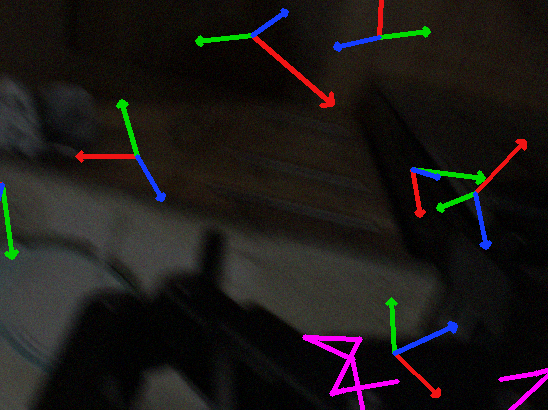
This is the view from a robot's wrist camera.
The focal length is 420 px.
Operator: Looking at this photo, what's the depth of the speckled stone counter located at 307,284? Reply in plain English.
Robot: Close to 43.9 cm.
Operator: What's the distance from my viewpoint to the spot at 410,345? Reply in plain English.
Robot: 9.6 cm or so.
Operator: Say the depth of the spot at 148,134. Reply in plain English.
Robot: Its depth is about 67.1 cm.
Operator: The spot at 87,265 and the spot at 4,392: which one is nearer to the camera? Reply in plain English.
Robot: The nearer one is the spot at 87,265.
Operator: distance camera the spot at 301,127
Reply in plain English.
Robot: The spot at 301,127 sits about 93.2 cm away.
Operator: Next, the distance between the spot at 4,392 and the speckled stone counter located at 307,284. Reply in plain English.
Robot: Around 45.2 cm.
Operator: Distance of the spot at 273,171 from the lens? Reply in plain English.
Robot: Its depth is about 65.2 cm.
